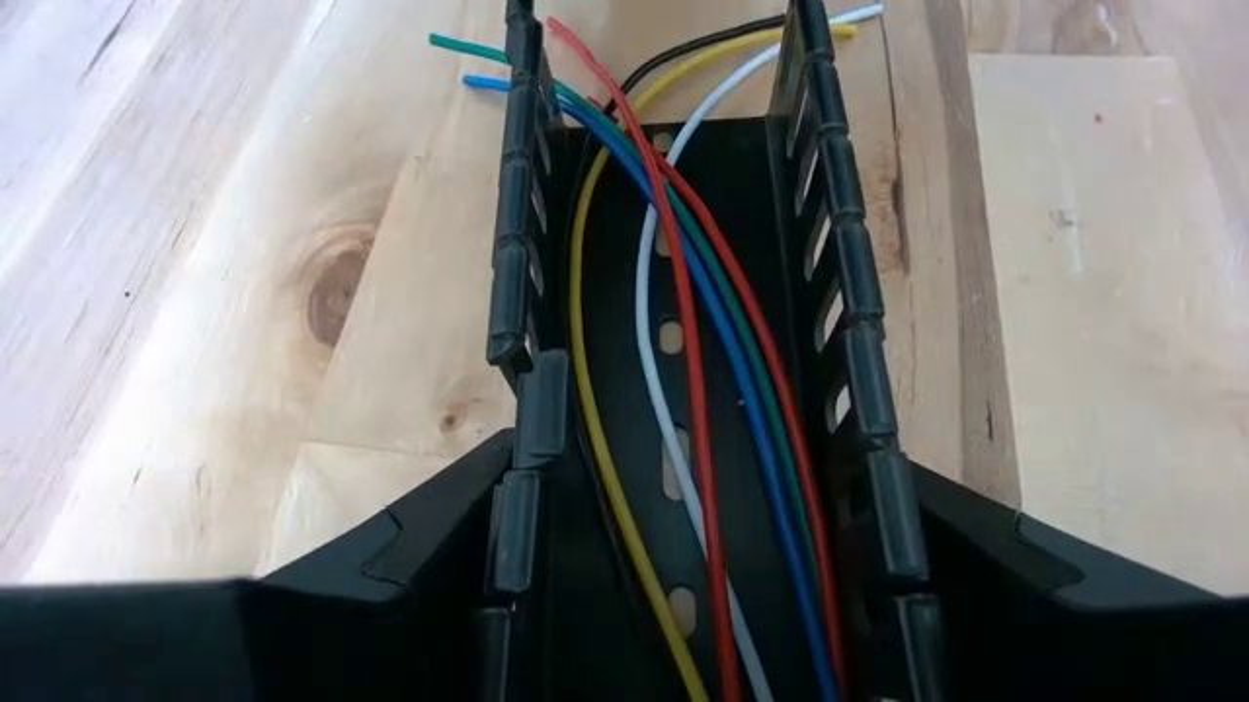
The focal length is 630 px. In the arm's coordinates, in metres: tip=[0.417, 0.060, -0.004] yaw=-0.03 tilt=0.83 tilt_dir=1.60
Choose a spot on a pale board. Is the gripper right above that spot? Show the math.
Pale board: pixel (1093, 293)
Spot straight below the gripper: (688, 466)
Offset right in the picture: about 0.080 m
Offset up in the picture: about 0.031 m
Picture right, in the arm's axes = (cos(yaw), sin(yaw)) = (cos(-0.03), sin(-0.03)) = (1.000, -0.030)
Picture up, in the arm's axes = (-sin(yaw), cos(yaw)) = (0.030, 1.000)
Move = offset right * picture right + offset up * picture up = 0.080 * (1.000, -0.030) + 0.031 * (0.030, 1.000) = (0.081, 0.029) m
Target = tip + move = (0.417, 0.060) + (0.081, 0.029) = (0.498, 0.089) m
Distance to move = sqrt(0.081^2 + 0.029^2) = 0.086 m
Lined up (within 0.02 m)? 0.086 >= 0.02, so no
